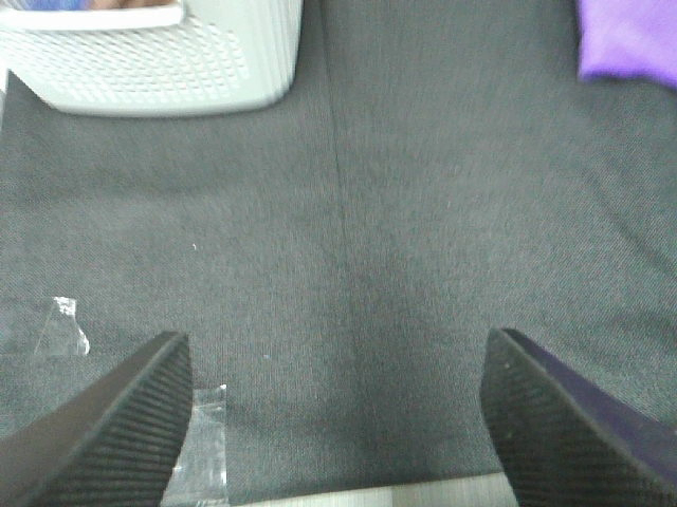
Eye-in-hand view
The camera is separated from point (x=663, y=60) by 465 millimetres.
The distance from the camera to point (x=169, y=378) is 105 millimetres.
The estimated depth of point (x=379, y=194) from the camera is 437 millimetres.
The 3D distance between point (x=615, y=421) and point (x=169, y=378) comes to 79 millimetres.
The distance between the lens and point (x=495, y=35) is 498 millimetres.
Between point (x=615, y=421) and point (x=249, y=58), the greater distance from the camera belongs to point (x=249, y=58).
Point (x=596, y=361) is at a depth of 379 millimetres.
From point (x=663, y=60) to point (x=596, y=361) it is 279 millimetres.
